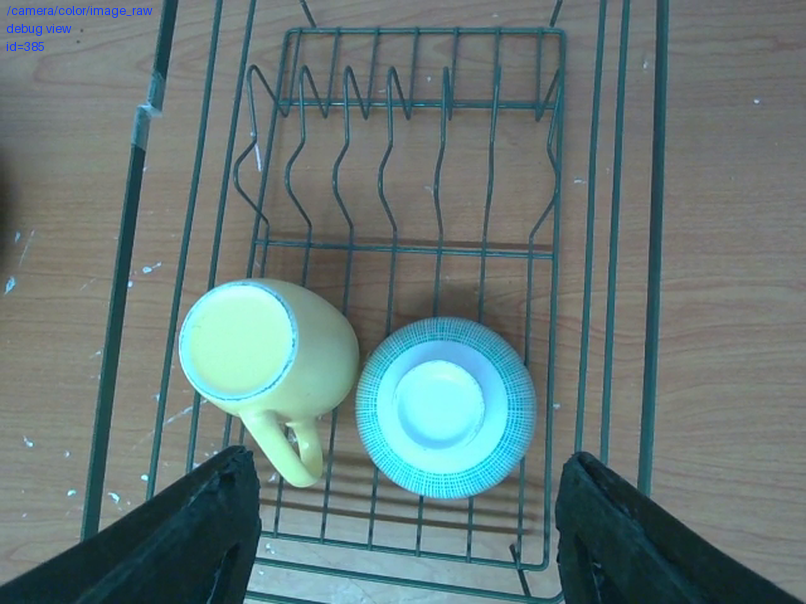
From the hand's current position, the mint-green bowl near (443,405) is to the right.
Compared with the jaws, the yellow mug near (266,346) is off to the left.
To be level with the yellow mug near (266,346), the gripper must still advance 5 in.
